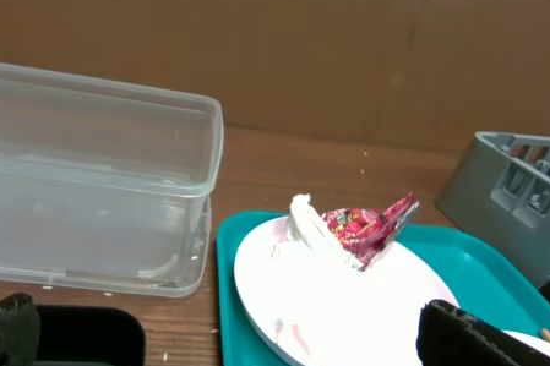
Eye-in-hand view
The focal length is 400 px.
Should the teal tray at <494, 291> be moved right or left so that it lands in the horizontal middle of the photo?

left

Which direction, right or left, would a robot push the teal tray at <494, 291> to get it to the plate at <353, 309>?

left

